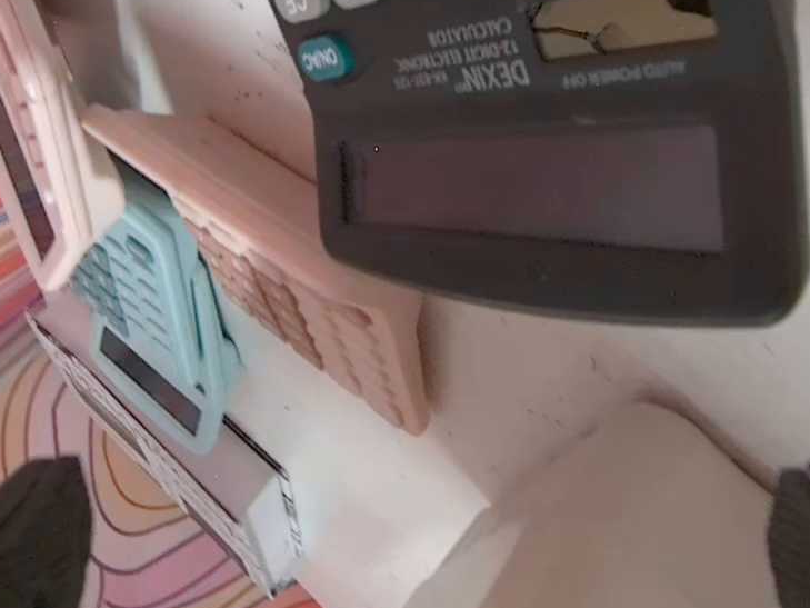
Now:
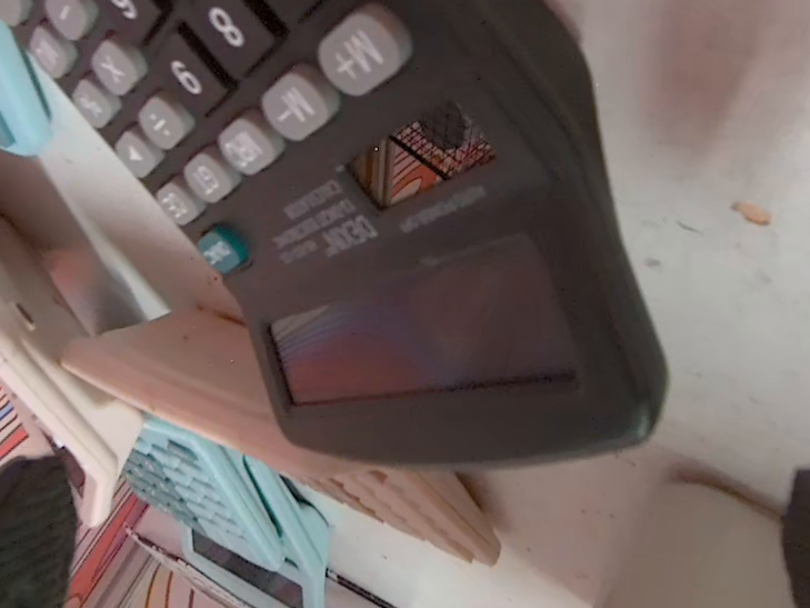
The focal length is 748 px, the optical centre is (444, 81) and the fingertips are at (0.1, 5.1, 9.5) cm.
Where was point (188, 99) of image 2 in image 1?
out of view
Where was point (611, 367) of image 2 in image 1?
[760, 260]
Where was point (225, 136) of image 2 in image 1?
out of view
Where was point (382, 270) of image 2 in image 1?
[517, 118]
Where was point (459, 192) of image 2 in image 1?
[653, 63]
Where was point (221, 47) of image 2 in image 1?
out of view
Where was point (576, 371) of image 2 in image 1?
[719, 254]
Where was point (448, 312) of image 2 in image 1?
[578, 173]
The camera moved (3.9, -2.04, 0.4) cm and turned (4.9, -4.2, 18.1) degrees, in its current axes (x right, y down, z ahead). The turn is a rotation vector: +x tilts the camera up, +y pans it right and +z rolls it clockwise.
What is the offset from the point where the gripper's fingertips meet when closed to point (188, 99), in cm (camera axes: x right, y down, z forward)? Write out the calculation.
Same point in image 1: out of view, so can't triangulate
Estimated depth: about 14.5 cm
Right of the camera = (x - centre x) * depth / focal length = (188 - 444) * 14.5 / 748 = -5.0 cm
Down from the camera = (y - centre y) * depth / focal length = (99 - 81) * 14.5 / 748 = 0.3 cm
From the fingertips = (right, down, depth) - fingertips = (-5.0, 0.3, 14.5) - (0.1, 5.1, 9.5) = (-5.1, -4.8, 5.0) cm
Would closing now pinch that exact spot? no
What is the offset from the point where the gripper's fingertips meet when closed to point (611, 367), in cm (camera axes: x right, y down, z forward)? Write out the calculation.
Same point in image 1: (760, 260)
Lens distortion: small
Corrected for the turn = (760, 260) rotated by (-4.9, 4.2, -18.1) degrees = (886, 213)
Disparity in x = 886 - 611 = 275 px
Pixels from centre = 886 - 444 = 442 px
Depth = (focal length * move right - pixels from centre * move ahead) / disparity = (748 * 3.9 - 442 * 0.4) / 275 = (2917.2 - 176.8) / 275 = 2740.4 / 275 = 10.0 cm
Right of the camera: about 2.2 cm
Down from the camera: about 3.6 cm
From the fingertips = (right, down, depth) - fingertips = (2.2, 3.6, 10.0) - (0.1, 5.1, 9.5) = (2.1, -1.5, 0.5) cm
Would closing now pinch that exact spot? maybe
